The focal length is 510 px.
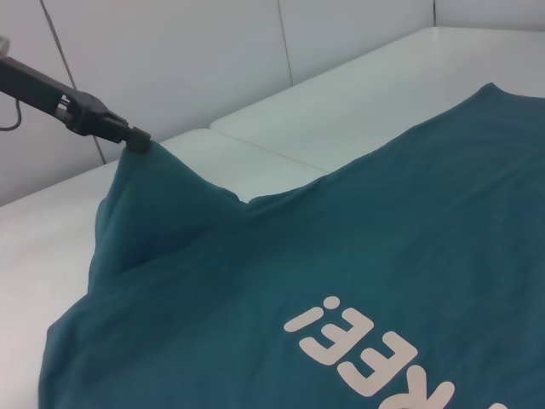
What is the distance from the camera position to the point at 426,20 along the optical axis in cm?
120.2

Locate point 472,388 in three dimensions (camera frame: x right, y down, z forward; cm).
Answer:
(12.3, 11.6, 32.9)

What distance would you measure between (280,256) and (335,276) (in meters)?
0.07

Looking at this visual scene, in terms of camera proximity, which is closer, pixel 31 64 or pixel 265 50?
pixel 31 64

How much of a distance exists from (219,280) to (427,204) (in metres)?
0.23

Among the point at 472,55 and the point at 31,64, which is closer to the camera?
the point at 31,64

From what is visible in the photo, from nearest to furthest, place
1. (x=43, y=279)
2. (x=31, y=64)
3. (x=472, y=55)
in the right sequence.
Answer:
(x=43, y=279) < (x=31, y=64) < (x=472, y=55)

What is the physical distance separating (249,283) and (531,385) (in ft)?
0.80

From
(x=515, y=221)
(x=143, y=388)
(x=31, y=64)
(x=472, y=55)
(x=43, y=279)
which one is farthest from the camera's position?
(x=472, y=55)

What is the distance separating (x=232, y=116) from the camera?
93.5 centimetres

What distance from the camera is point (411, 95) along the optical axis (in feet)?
2.75

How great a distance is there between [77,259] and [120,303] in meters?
0.14

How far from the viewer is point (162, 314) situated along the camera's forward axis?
46.0cm

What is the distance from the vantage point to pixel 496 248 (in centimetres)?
45.1

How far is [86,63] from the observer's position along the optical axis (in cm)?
79.4

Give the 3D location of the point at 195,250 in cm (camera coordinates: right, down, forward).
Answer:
(-8.6, 4.6, 54.0)

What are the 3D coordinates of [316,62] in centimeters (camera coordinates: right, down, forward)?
(7.8, -29.3, 105.6)

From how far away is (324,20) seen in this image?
1032 millimetres

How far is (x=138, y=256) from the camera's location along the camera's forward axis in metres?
0.52

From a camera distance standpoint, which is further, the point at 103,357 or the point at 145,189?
the point at 145,189

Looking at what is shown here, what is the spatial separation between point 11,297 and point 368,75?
2.348ft

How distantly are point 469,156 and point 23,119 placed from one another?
627 millimetres

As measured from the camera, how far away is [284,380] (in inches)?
14.54
